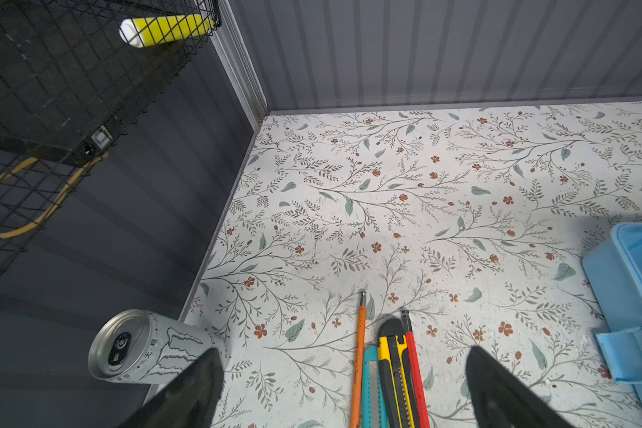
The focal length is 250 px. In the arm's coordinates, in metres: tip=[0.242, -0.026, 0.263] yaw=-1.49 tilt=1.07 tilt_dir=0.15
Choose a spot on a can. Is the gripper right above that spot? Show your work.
Can: at (150, 349)
Spot straight below the gripper: (366, 389)
Offset right in the image ≈ -0.185 m
Offset up in the image ≈ 0.027 m
Image right, in the arm's axes = (cos(yaw), sin(yaw)) = (cos(-1.49), sin(-1.49)) = (0.081, -0.997)
Image up, in the arm's axes = (-sin(yaw), cos(yaw)) = (0.997, 0.081)
Move = offset right × image right + offset up × image up = -0.185 × (0.081, -0.997) + 0.027 × (0.997, 0.081) = (0.012, 0.187) m
New position = tip + move = (0.242, -0.026) + (0.012, 0.187) = (0.254, 0.161) m
Length of the move = √(0.012² + 0.187²) = 0.187 m
Lined up (within 0.02 m)? 0.187 ≥ 0.02, so no
